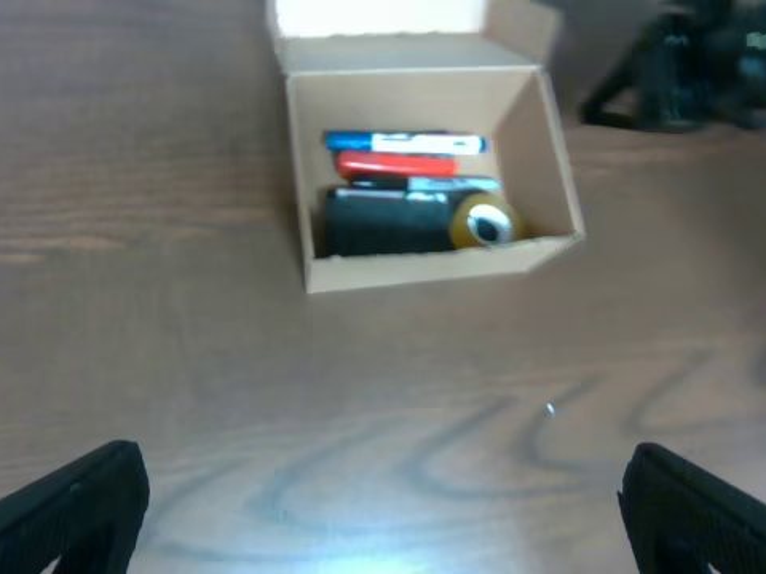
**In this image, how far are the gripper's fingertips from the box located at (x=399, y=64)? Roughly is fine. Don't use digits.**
Thirty-five centimetres

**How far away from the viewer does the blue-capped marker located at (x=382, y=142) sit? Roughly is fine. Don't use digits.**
Forty-three centimetres

